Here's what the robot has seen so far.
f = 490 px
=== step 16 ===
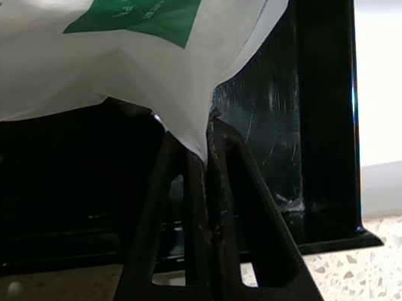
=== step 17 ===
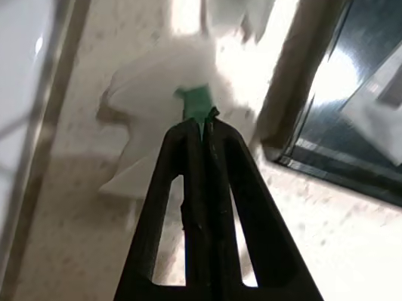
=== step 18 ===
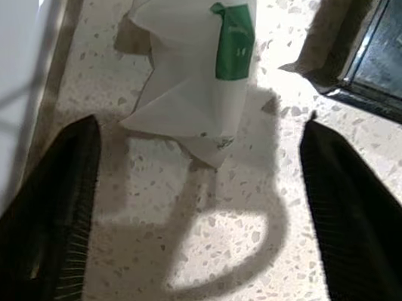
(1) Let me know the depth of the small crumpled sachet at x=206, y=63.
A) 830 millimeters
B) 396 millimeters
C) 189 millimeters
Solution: C
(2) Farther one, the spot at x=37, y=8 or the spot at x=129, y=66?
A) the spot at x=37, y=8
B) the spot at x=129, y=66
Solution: A
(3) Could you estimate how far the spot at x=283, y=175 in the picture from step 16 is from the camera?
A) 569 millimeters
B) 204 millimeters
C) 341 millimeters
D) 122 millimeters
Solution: B
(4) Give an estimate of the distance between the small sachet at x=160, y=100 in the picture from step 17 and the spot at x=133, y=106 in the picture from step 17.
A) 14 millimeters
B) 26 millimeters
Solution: A
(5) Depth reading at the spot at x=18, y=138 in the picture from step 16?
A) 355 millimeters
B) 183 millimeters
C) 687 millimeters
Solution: B
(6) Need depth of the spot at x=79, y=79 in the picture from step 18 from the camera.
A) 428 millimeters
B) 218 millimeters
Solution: B
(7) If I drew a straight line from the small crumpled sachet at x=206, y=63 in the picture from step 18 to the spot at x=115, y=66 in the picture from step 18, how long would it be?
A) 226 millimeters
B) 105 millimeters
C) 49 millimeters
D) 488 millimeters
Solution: C
